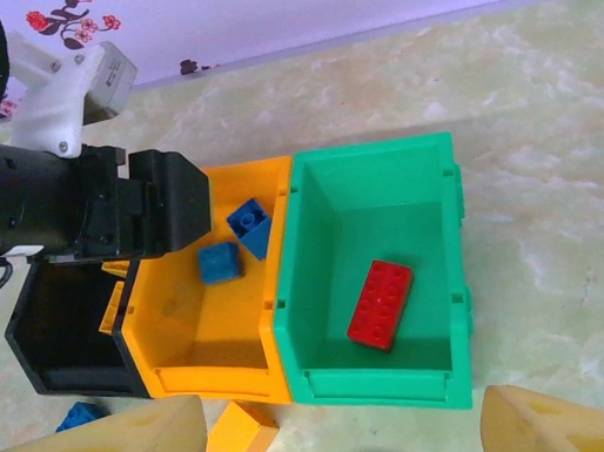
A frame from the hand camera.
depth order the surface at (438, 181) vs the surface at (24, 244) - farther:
surface at (438, 181)
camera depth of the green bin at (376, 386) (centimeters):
29.5
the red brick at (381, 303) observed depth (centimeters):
33.6
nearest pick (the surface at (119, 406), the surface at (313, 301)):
surface at (313, 301)
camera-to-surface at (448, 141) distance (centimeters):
31.6
